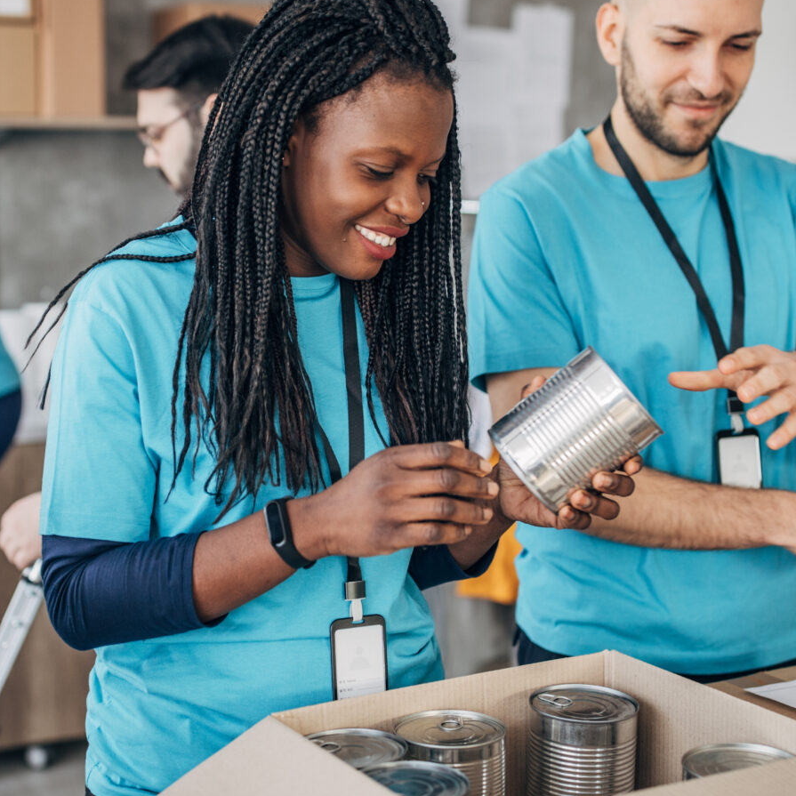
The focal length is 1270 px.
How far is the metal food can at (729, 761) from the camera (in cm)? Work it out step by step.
Edge pixels: (682, 776), (793, 755)
Actual size ≈ 8.9 cm
Apparent size = √((793 - 682)² + (776 - 755)²) = 113 px
Depth = focal length · actual size / apparent size = 1270 · 8.9 / 113 = 100.0 cm
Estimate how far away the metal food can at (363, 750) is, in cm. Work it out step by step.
Edge pixels: (312, 742), (403, 742)
Actual size ≈ 7.2 cm
Apparent size = 403 - 312 = 91 px
Depth = focal length · actual size / apparent size = 1270 · 7.2 / 91 = 100.5 cm
